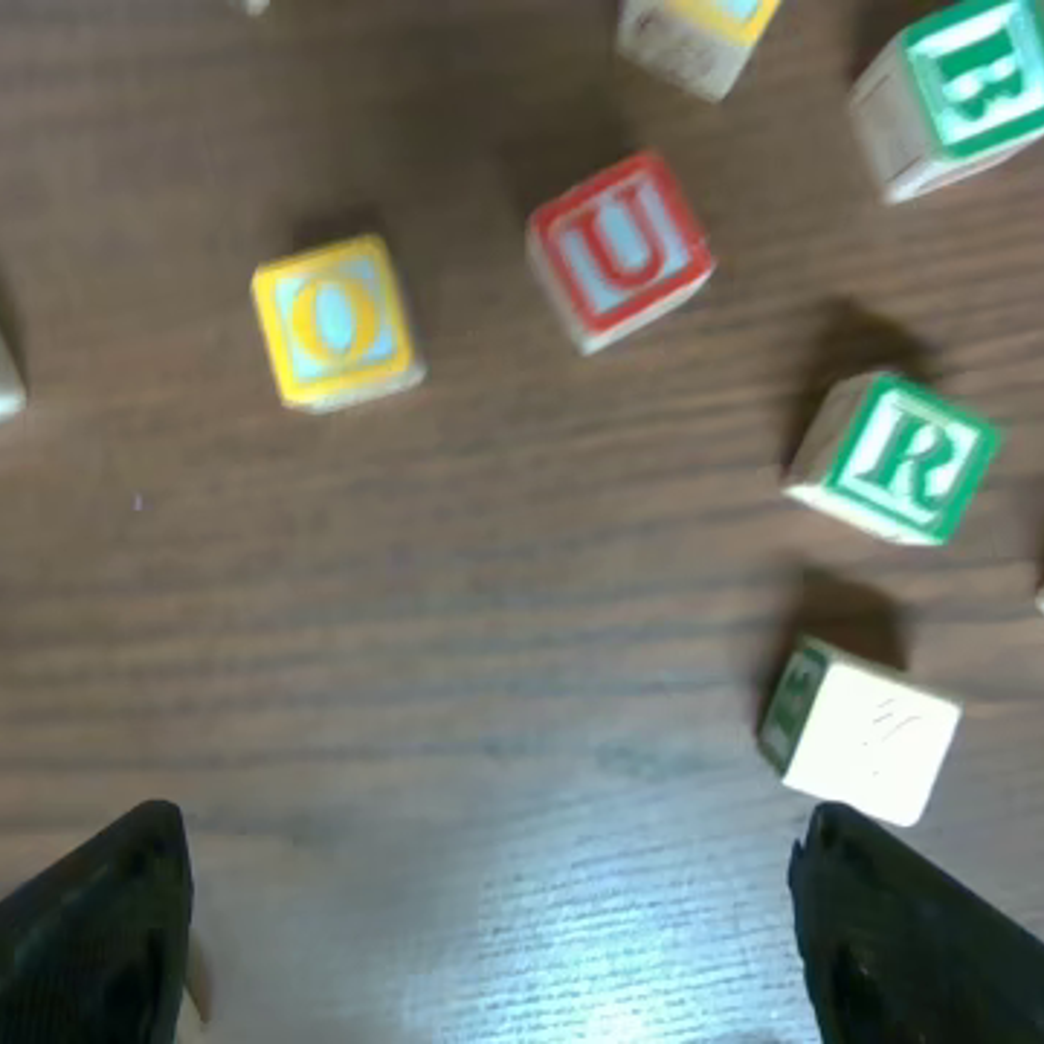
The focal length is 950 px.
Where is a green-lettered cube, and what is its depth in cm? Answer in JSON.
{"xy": [964, 91], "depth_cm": 19.2}
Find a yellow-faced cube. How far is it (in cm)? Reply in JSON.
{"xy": [326, 291], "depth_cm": 20.2}
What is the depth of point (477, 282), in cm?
23.0
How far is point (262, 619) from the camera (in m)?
0.238
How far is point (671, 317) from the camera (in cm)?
22.8
